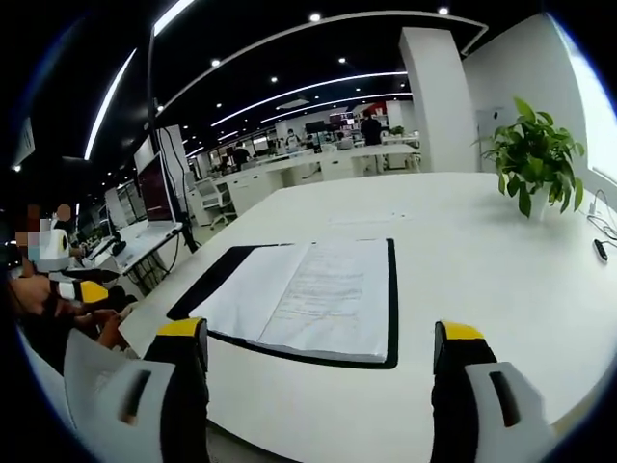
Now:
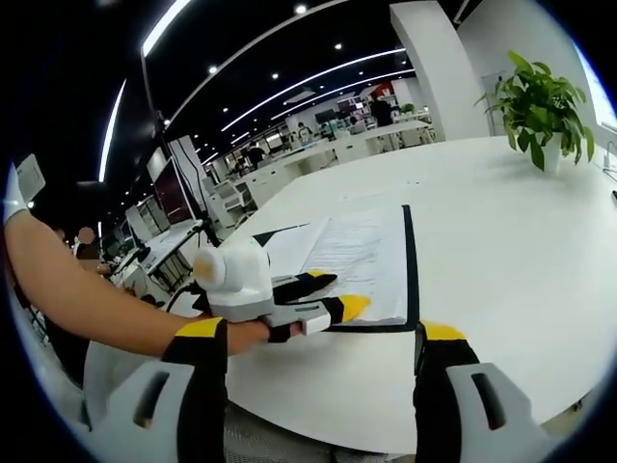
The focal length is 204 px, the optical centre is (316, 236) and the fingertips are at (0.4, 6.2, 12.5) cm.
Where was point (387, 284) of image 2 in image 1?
[369, 321]
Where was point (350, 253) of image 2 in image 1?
[333, 283]
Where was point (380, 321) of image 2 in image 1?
[360, 357]
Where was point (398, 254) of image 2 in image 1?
[380, 290]
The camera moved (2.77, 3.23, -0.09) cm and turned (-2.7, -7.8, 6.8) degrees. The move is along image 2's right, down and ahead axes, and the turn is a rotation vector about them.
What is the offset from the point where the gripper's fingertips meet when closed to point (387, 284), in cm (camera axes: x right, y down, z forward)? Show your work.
Match in image 1: (369, 321)
Lens distortion: too large to triangulate
Depth ≈ 25.5 cm
Right of the camera ≈ 9.5 cm
Down from the camera ≈ 6.4 cm
From the fingertips = (right, down, depth) − fingertips = (9.5, 6.4, 25.5) − (0.4, 6.2, 12.5) = (9.1, 0.2, 13.0) cm
Between the fingers? no
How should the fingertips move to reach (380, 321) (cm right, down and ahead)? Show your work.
Match in image 1: (360, 357)
Lens distortion: too large to triangulate
Depth ≈ 21.7 cm
Right of the camera ≈ 7.5 cm
Down from the camera ≈ 10.0 cm
From the fingertips = (right, down, depth) − fingertips = (7.5, 10.0, 21.7) − (0.4, 6.2, 12.5) = (7.1, 3.8, 9.2) cm
Between the fingers? no
